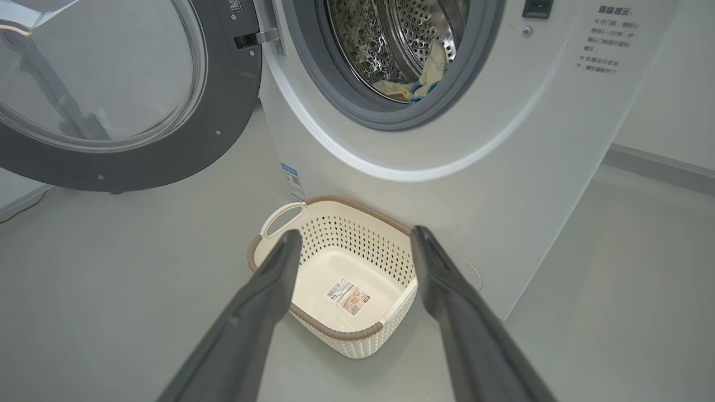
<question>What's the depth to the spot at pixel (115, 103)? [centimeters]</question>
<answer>Approx. 38.6 cm</answer>
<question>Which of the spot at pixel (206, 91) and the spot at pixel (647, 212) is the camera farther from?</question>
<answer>The spot at pixel (647, 212)</answer>
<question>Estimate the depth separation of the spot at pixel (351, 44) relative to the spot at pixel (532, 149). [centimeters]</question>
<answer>Approx. 22.5 cm</answer>
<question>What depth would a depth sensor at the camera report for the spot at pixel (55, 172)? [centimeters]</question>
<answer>Approx. 39.6 cm</answer>
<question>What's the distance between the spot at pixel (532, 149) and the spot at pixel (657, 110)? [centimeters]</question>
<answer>Approx. 67.6 cm</answer>
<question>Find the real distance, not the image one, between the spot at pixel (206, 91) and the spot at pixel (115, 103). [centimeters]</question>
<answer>Approx. 12.4 cm</answer>
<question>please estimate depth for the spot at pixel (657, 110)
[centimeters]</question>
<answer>Approx. 63.0 cm</answer>
